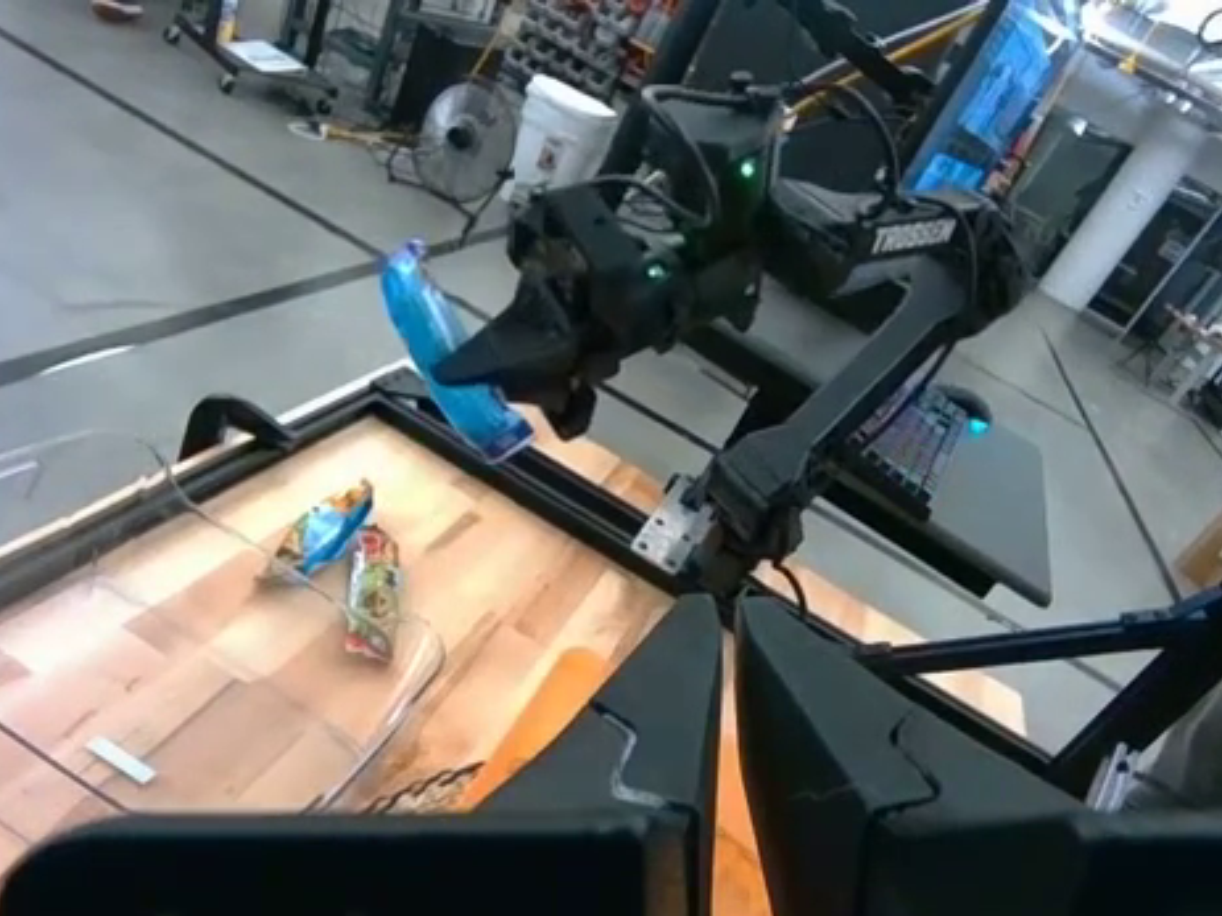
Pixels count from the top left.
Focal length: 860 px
Looking through the camera, the fan is about 3.73 metres away.
The true width of the fan is 0.38 metres.
